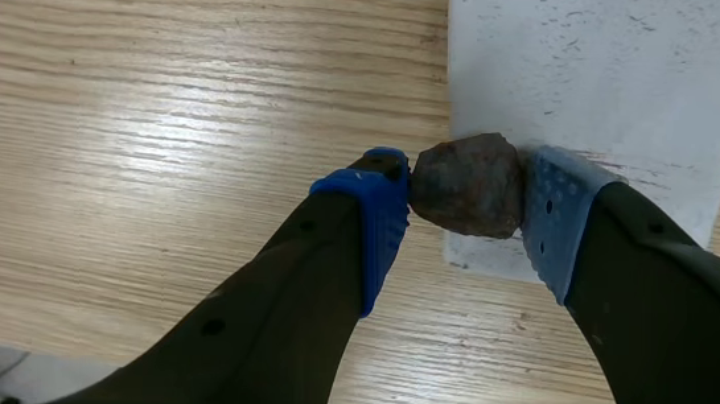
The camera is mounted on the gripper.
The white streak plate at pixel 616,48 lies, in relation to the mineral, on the right side of it in the image.
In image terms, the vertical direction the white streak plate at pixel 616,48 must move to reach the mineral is down.
